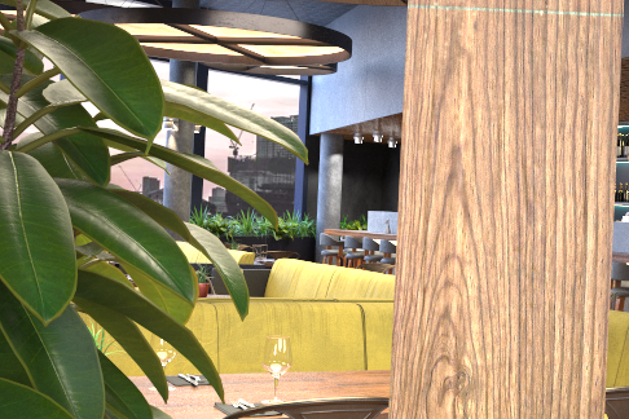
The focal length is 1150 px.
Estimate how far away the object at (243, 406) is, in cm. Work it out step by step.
Edge pixels: (216, 408), (277, 405)
Actual size ≈ 18.6 cm
Size in the image = √((277 − 216)² + (408 − 405)²) = 61 px
Distance = focal length × actual size ÷ size in the image = 1150 × 18.6 ÷ 61 = 350.7 cm
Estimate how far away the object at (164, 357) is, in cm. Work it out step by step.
Edge pixels: (152, 335), (166, 375)
Actual size ≈ 14.2 cm
Size in the image = √((166 − 152)² + (375 − 335)²) = 42 px
Distance = focal length × actual size ÷ size in the image = 1150 × 14.2 ÷ 42 = 388.8 cm
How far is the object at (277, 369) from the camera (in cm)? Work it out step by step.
Edge pixels: (279, 336), (271, 403)
Actual size ≈ 21.6 cm
Size in the image = √((279 − 271)² + (403 − 336)²) = 67 px
Distance = focal length × actual size ÷ size in the image = 1150 × 21.6 ÷ 67 = 370.7 cm
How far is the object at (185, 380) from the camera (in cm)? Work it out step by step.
Edge pixels: (166, 380), (207, 380)
Actual size ≈ 14.0 cm
Size in the image = 207 − 166 = 41 px
Distance = focal length × actual size ÷ size in the image = 1150 × 14.0 ÷ 41 = 392.7 cm
